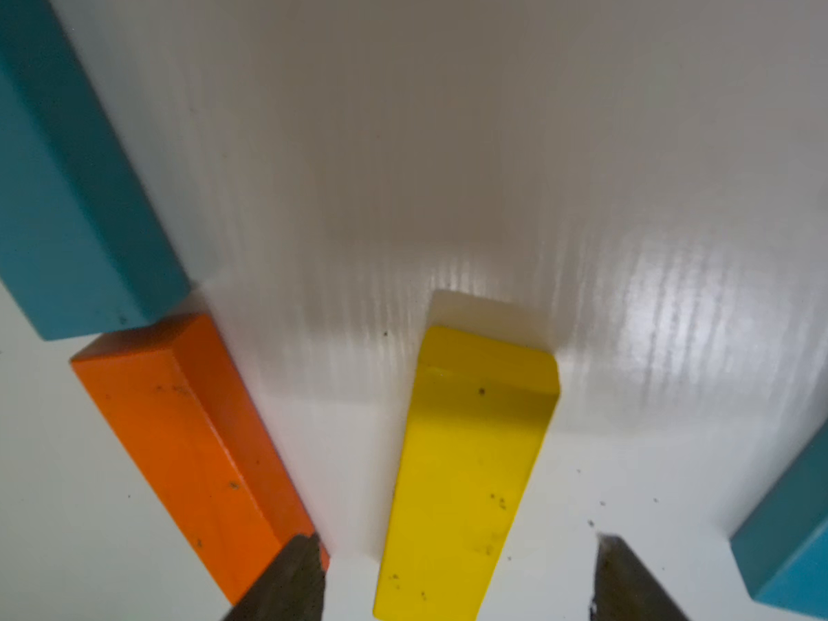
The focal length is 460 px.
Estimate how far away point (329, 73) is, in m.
0.082
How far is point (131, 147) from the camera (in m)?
0.092
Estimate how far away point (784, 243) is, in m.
0.087
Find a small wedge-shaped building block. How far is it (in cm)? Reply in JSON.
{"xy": [487, 384], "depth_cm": 9.2}
